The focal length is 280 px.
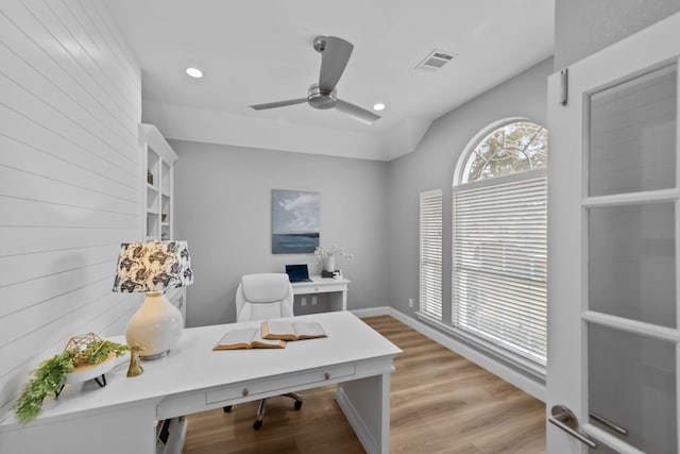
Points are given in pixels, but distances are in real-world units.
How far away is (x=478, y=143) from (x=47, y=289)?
341 centimetres

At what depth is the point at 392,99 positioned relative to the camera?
2.96 meters

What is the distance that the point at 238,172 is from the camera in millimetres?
3682

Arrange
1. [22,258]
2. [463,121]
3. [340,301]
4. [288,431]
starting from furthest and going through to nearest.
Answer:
[340,301] → [463,121] → [288,431] → [22,258]

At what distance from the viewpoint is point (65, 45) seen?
1.31 metres

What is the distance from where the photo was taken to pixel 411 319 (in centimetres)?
389

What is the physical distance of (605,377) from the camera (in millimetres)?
816

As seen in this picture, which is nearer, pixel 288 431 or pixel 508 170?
pixel 288 431

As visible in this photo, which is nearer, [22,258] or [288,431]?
[22,258]

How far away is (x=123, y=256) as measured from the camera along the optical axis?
51.4 inches

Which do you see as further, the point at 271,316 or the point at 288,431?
the point at 271,316

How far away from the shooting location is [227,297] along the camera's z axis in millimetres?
3609

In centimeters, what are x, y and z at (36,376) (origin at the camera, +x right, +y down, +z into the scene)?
(-109, 54, 102)

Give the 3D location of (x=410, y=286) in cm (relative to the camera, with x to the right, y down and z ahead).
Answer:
(100, 84, 397)

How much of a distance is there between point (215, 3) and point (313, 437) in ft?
9.24

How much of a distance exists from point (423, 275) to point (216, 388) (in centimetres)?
303

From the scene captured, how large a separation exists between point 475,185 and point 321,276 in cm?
228

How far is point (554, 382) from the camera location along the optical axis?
0.90 meters

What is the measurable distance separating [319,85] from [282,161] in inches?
80.1

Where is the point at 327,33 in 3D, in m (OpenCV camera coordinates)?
(-0.08, -1.34, 1.96)

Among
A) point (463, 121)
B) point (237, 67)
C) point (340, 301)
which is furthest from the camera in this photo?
point (340, 301)

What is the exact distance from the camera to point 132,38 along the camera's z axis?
2025 millimetres

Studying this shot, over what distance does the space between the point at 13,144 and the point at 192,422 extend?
1954 mm
